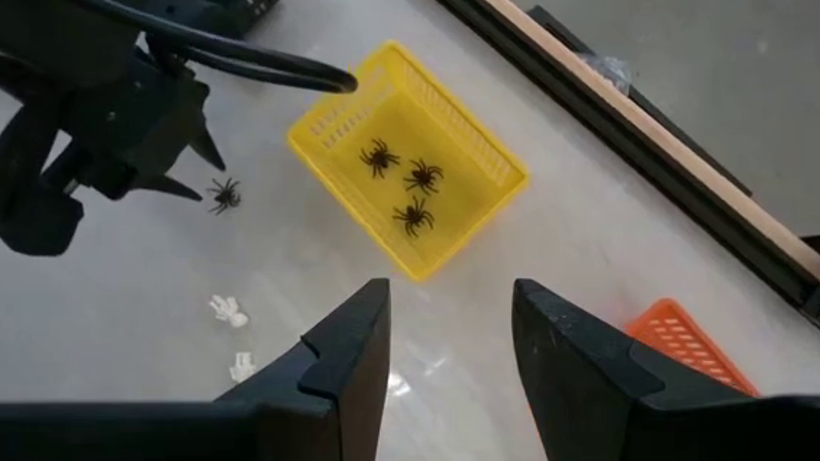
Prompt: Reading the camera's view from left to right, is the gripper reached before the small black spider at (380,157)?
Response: no

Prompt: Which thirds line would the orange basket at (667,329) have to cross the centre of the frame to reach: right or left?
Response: left

